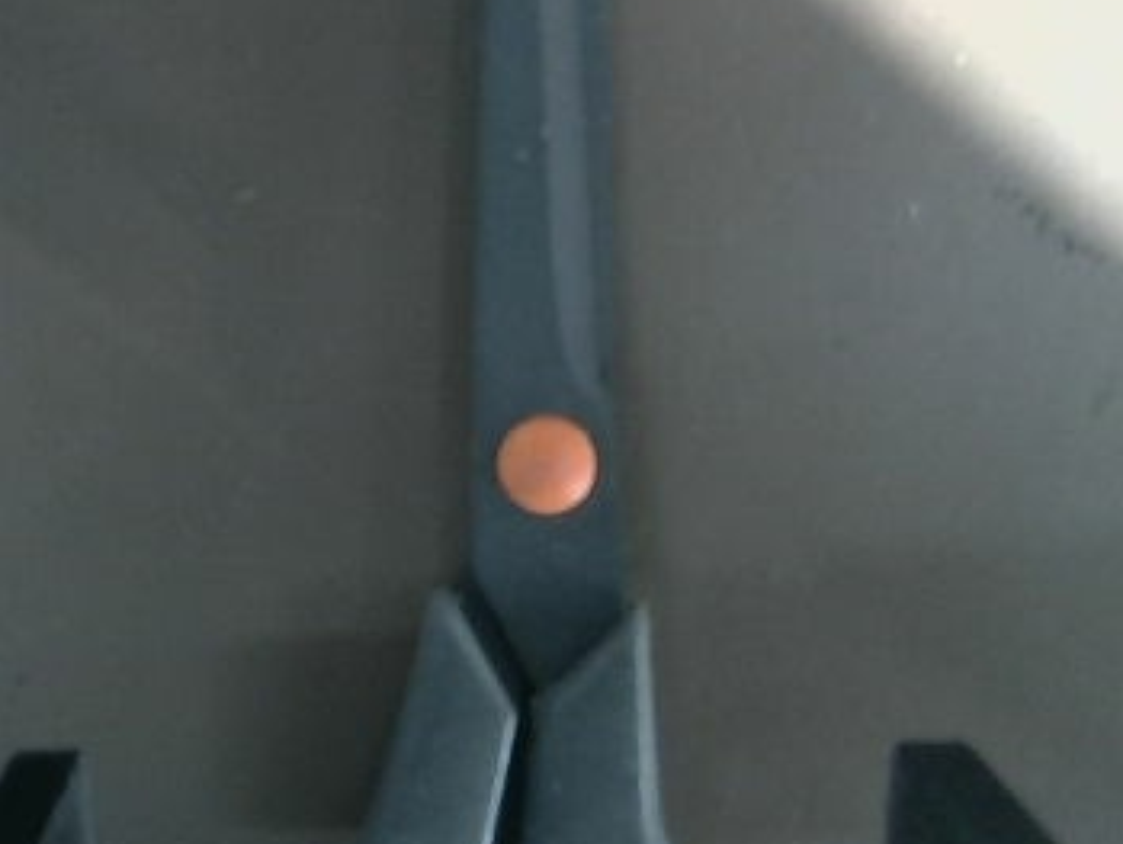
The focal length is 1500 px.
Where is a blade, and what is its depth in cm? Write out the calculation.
Position in the image: (553, 582)
Edge pixels: (479, 173), (604, 168)
Size in the image = √((604 - 479)² + (173 - 168)²) = 125 px
Actual size ≈ 1.3 cm
Depth = focal length × actual size / size in the image = 1500 × 1.3 / 125 = 15.6 cm
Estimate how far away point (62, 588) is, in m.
0.164
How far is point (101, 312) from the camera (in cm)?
15.9
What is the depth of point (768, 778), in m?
0.165
